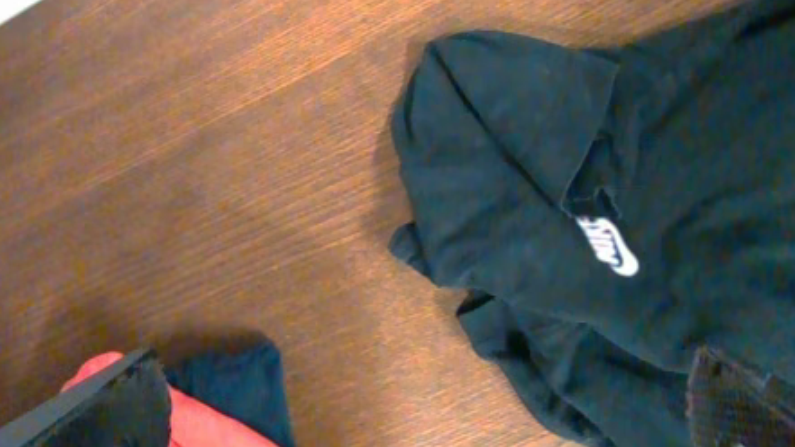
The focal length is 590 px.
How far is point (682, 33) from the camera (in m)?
0.31
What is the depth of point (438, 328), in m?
0.32
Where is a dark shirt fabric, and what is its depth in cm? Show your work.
Position in the image: (233, 383)
Edges: (229, 415), (270, 345)
Size in the image = √((270 - 229)² + (415 - 345)²) = 81 px
Real size ≈ 4.2 cm
Distance from the camera = focal length · real size / size in the image = 590 · 4.2 / 81 = 30.6 cm
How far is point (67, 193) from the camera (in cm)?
39.2
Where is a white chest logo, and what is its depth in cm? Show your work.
Position in the image: (613, 253)
Edges: (590, 218), (629, 276)
Size in the image = √((629 - 590)² + (276 - 218)²) = 70 px
Real size ≈ 3.6 cm
Distance from the camera = focal length · real size / size in the image = 590 · 3.6 / 70 = 30.3 cm
